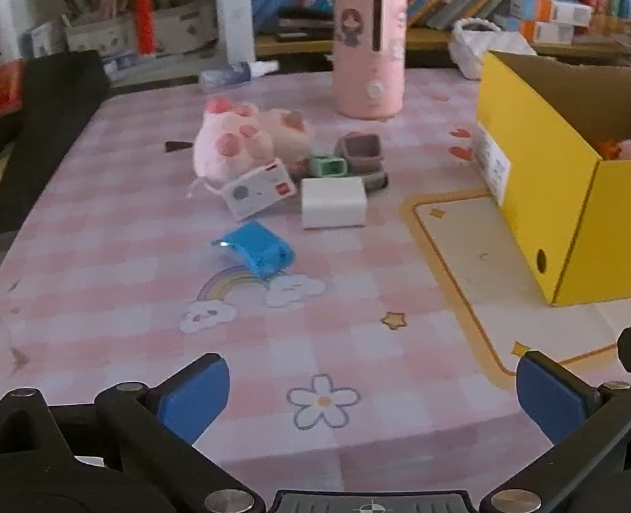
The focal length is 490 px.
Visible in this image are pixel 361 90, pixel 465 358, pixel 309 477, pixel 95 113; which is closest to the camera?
pixel 309 477

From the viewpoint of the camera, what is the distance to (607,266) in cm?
29.3

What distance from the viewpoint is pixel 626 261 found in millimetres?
290

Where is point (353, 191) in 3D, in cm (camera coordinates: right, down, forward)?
(3.1, -5.2, 39.4)

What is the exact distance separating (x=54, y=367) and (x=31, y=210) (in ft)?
0.749

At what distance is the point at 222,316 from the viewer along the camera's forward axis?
33.0cm

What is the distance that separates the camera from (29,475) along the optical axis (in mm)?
62

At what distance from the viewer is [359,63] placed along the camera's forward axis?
0.528m

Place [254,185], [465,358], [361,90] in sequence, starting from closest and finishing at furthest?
[465,358]
[254,185]
[361,90]

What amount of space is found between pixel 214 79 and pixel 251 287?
415 mm

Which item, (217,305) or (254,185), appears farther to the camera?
(254,185)

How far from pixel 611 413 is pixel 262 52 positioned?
0.739 m

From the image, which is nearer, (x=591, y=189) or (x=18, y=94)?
(x=591, y=189)

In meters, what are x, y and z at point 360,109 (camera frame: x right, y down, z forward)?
(0.052, -0.174, 0.561)

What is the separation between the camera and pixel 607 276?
29.9cm

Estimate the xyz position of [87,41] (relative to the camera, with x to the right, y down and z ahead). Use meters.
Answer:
(-0.436, -0.389, 0.779)

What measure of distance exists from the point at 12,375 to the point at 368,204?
32.2 centimetres

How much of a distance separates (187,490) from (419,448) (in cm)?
21.7

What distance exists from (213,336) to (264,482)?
107 millimetres

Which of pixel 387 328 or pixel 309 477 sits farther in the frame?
pixel 387 328

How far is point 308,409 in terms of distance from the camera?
0.887 feet

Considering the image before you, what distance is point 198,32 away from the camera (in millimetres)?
807

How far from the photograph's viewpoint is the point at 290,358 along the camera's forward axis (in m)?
0.300
